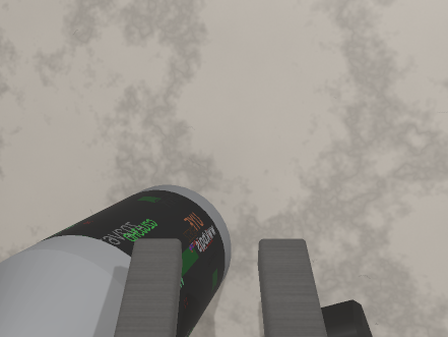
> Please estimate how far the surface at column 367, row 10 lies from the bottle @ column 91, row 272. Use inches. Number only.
6.5
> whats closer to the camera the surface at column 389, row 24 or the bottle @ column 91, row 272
bottle @ column 91, row 272
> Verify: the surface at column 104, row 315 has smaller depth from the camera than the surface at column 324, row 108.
Yep.
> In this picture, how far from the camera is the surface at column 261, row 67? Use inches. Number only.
9.7
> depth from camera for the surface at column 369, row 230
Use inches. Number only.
9.7
